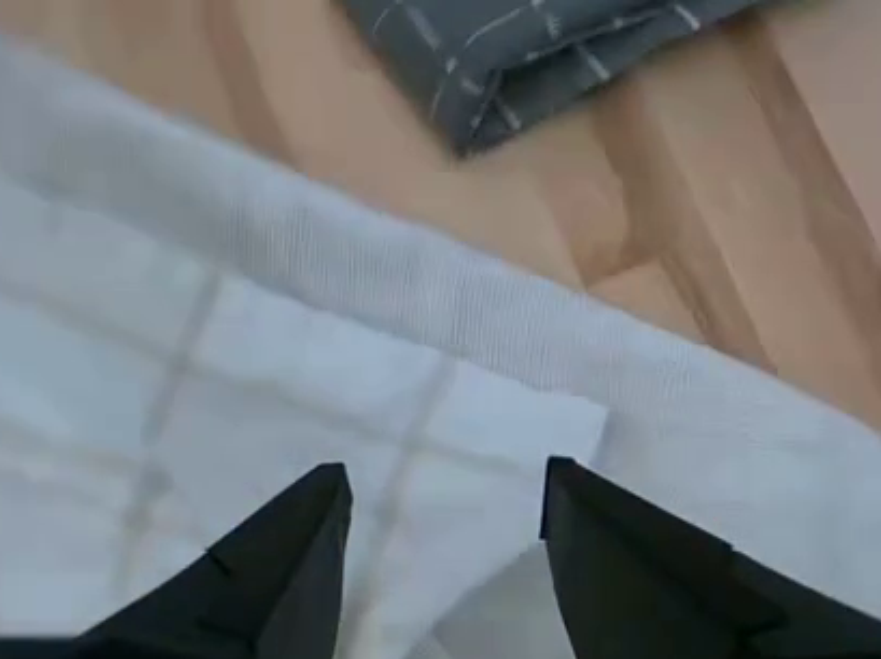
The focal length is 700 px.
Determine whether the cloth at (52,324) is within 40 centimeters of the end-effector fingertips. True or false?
True.
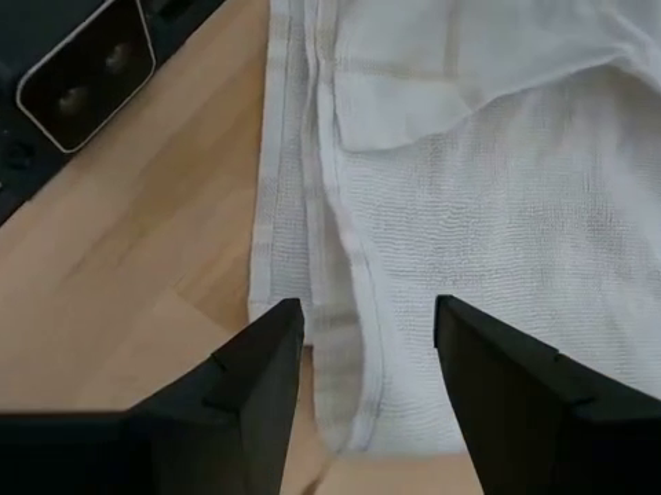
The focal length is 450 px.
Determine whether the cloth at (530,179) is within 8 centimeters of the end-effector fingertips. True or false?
False.
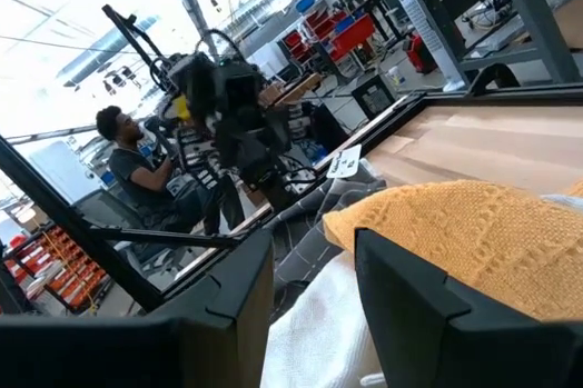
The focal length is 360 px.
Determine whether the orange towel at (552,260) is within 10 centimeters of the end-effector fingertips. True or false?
False.
